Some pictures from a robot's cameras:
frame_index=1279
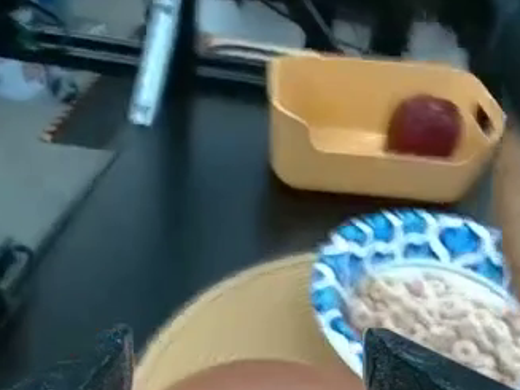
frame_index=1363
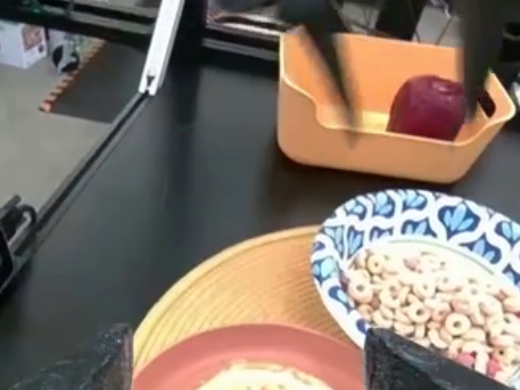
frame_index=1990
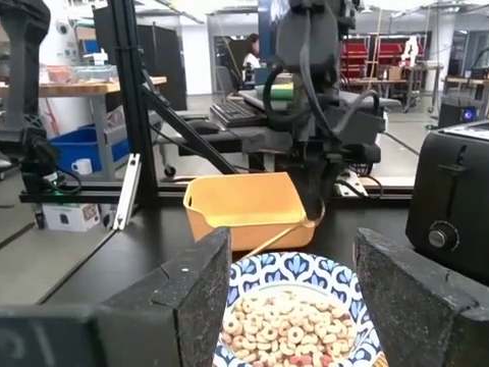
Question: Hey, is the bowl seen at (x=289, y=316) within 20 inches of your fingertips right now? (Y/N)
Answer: Y

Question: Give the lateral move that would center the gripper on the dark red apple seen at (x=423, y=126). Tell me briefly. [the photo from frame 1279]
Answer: For the dark red apple seen at (x=423, y=126): 7.0 inches to the right.

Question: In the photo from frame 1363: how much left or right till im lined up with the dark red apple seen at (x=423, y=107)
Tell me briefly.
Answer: Should be 7.1 inches to the right.

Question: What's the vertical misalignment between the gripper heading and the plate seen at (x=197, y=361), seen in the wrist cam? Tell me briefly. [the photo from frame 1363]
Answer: Just 4.3 inches down.

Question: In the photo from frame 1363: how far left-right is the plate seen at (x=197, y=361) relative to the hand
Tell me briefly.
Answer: I'd say 0.6 inches to the left.

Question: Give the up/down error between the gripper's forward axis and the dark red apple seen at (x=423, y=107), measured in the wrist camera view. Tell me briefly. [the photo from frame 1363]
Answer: The dark red apple seen at (x=423, y=107) is 0.9 inches up.

